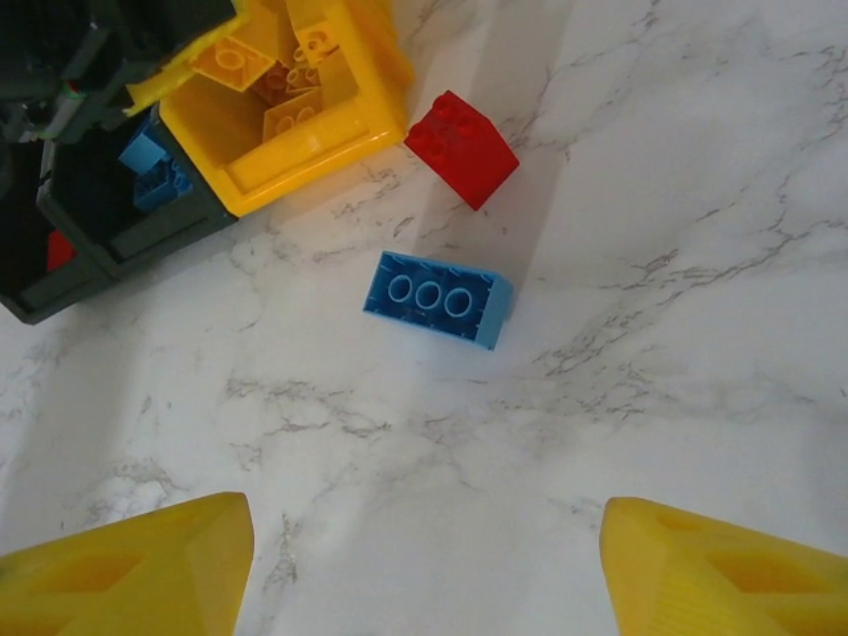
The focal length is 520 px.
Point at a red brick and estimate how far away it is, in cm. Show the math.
Position in the image: (460, 146)
Edges: (426, 112), (501, 183)
Apparent span = √((501 − 426)² + (183 − 112)²) = 103 px
True span ≈ 4.8 cm
Depth = focal length × true span / apparent span = 520 × 4.8 / 103 = 24.2 cm
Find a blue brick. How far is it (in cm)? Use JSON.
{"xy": [437, 300], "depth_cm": 23.2}
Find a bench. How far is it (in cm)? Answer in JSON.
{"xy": [664, 331], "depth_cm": 20.2}
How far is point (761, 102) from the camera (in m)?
0.20
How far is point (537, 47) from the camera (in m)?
0.26
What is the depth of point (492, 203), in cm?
25.6
